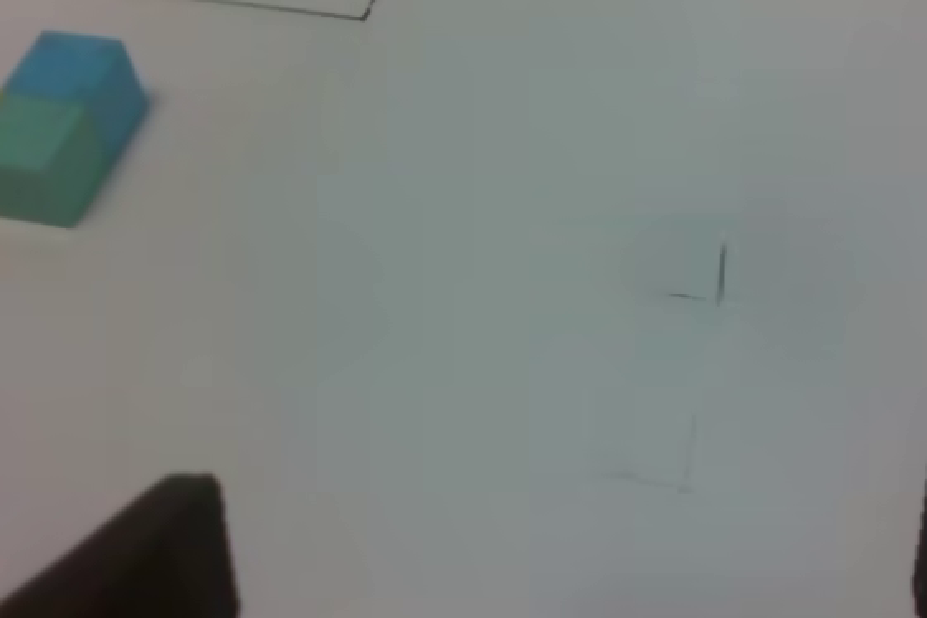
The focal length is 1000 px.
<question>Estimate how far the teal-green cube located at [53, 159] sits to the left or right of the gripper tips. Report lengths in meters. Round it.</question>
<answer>left by 0.19 meters</answer>
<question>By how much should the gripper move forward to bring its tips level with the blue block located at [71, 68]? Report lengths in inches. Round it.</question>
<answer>13 inches</answer>
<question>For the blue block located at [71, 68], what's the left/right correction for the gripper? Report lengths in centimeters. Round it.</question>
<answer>left by 19 centimeters</answer>
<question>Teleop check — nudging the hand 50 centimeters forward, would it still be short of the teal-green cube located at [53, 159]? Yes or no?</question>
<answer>no</answer>
